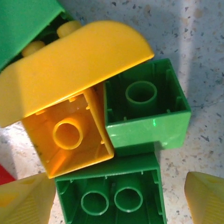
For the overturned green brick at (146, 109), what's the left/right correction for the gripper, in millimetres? 11 millimetres to the right
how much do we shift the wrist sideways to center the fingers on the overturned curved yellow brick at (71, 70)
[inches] 0.7 inches to the left
